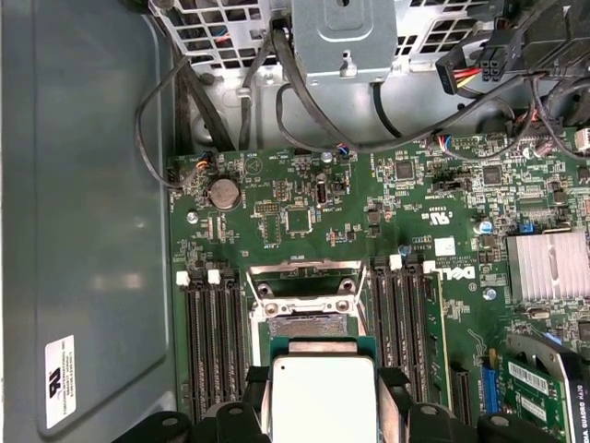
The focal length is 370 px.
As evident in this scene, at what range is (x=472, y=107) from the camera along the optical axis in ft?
0.755

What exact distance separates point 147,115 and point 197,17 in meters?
0.067

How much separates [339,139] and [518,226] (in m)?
0.134

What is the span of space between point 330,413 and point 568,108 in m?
0.267

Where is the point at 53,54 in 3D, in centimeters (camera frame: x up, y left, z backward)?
(6.9, 9.8, -14.6)

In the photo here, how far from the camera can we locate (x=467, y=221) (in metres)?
0.242

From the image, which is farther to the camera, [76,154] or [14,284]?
[76,154]

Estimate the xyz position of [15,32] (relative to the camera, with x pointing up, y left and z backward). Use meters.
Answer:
(0.067, 0.098, -0.126)

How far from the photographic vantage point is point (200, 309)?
9.56 inches

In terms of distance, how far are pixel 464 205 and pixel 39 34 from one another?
243 mm

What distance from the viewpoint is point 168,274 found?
244 millimetres

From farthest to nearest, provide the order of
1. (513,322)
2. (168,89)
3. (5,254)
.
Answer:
(168,89) > (513,322) > (5,254)

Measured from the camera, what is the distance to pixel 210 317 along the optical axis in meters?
0.242

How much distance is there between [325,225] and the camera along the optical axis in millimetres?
246

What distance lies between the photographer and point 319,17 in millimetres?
171

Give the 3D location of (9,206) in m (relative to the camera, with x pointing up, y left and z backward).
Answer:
(0.007, 0.094, -0.119)

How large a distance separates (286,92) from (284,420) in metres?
0.217

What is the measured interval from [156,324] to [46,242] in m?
0.107

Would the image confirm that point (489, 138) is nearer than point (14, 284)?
No

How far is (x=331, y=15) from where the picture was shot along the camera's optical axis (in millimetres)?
171

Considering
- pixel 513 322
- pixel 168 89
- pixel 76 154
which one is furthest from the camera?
pixel 168 89

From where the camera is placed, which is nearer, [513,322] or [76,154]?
[76,154]

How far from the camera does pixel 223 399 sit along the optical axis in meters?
0.238
